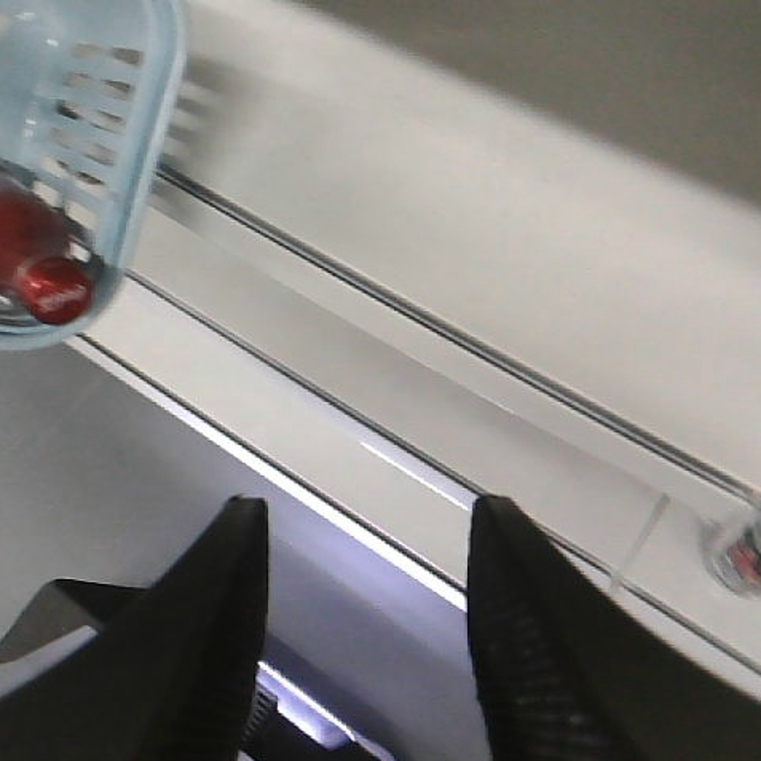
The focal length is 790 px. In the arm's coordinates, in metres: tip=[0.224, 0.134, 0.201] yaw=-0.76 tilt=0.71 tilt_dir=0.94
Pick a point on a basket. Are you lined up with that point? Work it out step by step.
Basket: at (99, 96)
Going straight down, the gripper lands at: (435, 622)
Offset right in the picture ~ -0.162 m
Offset up in the picture ~ 0.250 m
Picture right, in the arm's axes = (cos(yaw), sin(yaw)) = (cos(-0.76), sin(-0.76)) = (0.725, -0.689)
Picture up, in the arm's axes = (-sin(yaw), cos(yaw)) = (0.689, 0.725)
Move = offset right * picture right + offset up * picture up = -0.162 * (0.725, -0.689) + 0.250 * (0.689, 0.725) = (0.055, 0.293) m
Target = tip + move = (0.224, 0.134) + (0.055, 0.293) = (0.279, 0.427) m
Length of the move = sqrt(0.055**2 + 0.293**2) = 0.298 m
Lined up (within 0.02 m)? 0.298 >= 0.02, so no
